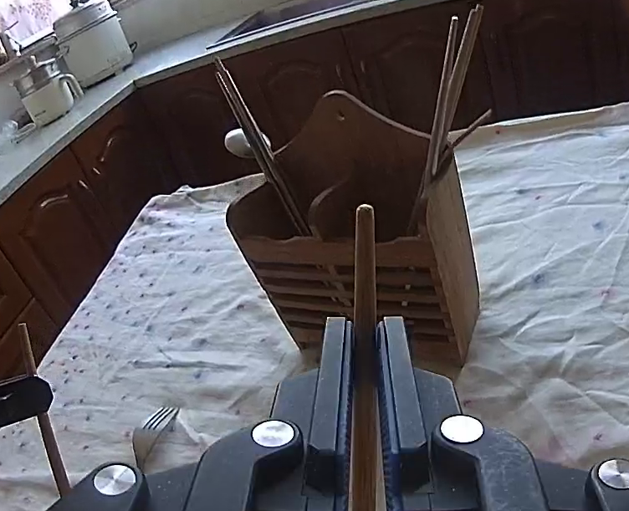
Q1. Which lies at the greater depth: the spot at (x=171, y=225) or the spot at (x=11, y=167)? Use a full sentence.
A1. In terms of distance to the camera, between the spot at (x=171, y=225) and the spot at (x=11, y=167) the larger belongs to the spot at (x=11, y=167).

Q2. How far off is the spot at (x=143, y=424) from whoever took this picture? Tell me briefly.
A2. The camera is separated from the spot at (x=143, y=424) by 41.0cm.

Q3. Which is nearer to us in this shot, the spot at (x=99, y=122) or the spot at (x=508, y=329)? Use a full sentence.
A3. Between the spot at (x=99, y=122) and the spot at (x=508, y=329), the one closer to the camera is the spot at (x=508, y=329).

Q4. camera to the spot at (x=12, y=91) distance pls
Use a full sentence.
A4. Seen from the camera, the spot at (x=12, y=91) lies at a depth of 163.0cm.

